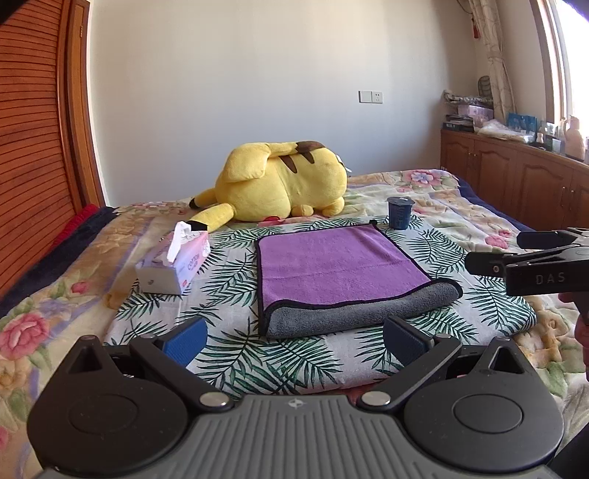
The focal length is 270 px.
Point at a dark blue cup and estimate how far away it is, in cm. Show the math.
Location: (399, 213)
Edges: (400, 196), (400, 230)
Size in the image = 230 - 196 = 34 px
True size: about 7.7 cm
Depth = focal length * true size / size in the image = 270 * 7.7 / 34 = 61.1 cm
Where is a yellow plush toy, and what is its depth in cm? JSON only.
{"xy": [279, 182], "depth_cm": 71.5}
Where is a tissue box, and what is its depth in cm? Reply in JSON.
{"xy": [175, 266], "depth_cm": 39.5}
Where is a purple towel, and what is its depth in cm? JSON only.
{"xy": [339, 264], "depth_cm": 47.1}
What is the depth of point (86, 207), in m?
0.70
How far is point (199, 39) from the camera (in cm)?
118.4
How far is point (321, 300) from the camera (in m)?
0.38
